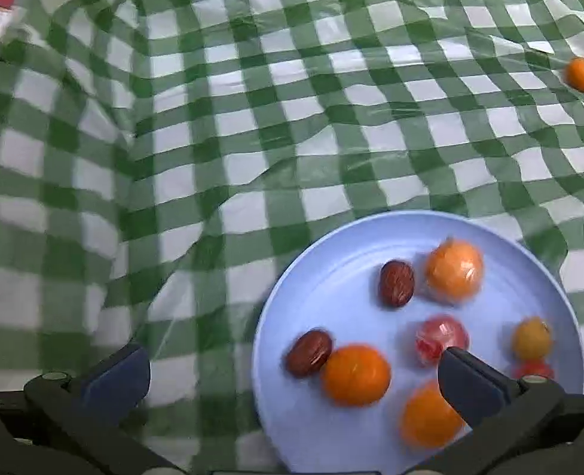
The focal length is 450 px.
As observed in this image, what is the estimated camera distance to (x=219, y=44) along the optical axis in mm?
452

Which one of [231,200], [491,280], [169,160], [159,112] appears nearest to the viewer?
[491,280]

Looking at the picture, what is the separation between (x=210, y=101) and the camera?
404mm

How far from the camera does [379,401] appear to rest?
239mm

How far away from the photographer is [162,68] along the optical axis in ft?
1.44

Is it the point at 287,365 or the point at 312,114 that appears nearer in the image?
the point at 287,365

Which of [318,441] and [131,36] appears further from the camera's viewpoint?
[131,36]

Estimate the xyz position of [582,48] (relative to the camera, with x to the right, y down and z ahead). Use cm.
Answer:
(34.8, -22.9, 41.5)

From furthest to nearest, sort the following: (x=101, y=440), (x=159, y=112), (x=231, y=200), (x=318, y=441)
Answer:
(x=159, y=112) > (x=231, y=200) > (x=318, y=441) > (x=101, y=440)

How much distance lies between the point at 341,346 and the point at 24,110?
10.57 inches

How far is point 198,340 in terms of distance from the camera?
0.27m

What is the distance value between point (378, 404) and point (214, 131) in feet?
0.87

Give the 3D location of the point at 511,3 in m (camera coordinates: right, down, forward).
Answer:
(0.267, -0.285, 0.439)

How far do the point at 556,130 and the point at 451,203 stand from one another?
155 millimetres

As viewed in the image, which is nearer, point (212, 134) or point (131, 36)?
point (212, 134)

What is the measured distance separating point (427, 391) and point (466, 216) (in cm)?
14.6

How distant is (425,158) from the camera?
34.9 centimetres

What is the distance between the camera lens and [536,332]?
0.767ft

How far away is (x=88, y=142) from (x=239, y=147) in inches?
4.92

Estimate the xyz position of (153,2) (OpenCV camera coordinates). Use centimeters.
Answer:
(-15.4, -26.1, 42.9)

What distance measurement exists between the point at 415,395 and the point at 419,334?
1.44 inches

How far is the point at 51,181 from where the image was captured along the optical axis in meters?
0.27

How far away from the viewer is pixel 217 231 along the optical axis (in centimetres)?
31.5
